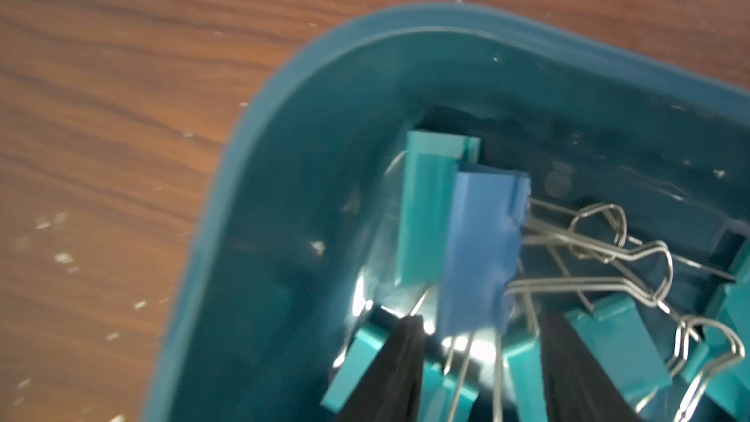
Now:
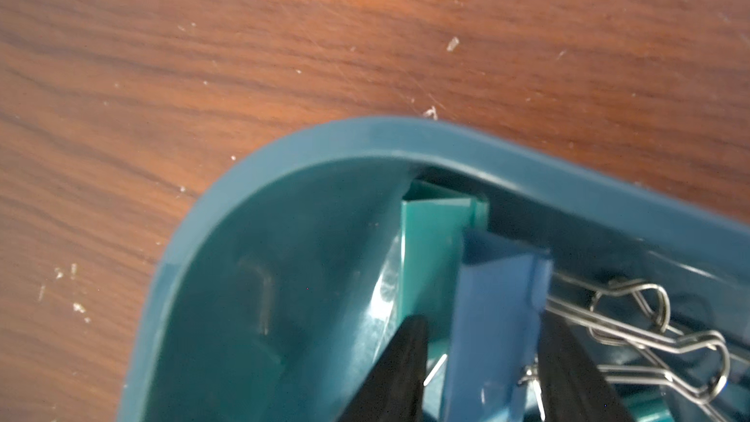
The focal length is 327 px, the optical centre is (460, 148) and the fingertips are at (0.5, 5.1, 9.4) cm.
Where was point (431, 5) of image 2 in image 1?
out of view
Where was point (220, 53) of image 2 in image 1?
[235, 5]
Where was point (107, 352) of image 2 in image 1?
[95, 303]
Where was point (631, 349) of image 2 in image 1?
[596, 262]
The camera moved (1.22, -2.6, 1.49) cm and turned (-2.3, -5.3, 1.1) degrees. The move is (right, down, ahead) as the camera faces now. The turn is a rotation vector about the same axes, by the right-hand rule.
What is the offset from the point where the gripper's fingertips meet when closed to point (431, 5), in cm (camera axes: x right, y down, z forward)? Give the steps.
In image 1: out of view, so can't triangulate
Depth ≈ 11.7 cm
Right of the camera ≈ -1.0 cm
Down from the camera ≈ -4.8 cm
From the fingertips = (right, down, depth) - fingertips = (-1.0, -4.8, 11.7) - (0.5, 5.1, 9.4) = (-1.5, -9.9, 2.3) cm
Would closing now pinch that exact spot? no
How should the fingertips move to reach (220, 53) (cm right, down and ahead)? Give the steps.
In image 1: (235, 5)
Lens distortion: small, but non-square pixels can throw off triangulation
Depth ≈ 13.5 cm
Right of the camera ≈ -10.0 cm
Down from the camera ≈ -3.7 cm
From the fingertips = (right, down, depth) - fingertips = (-10.0, -3.7, 13.5) - (0.5, 5.1, 9.4) = (-10.5, -8.8, 4.1) cm
Would closing now pinch that exact spot? no
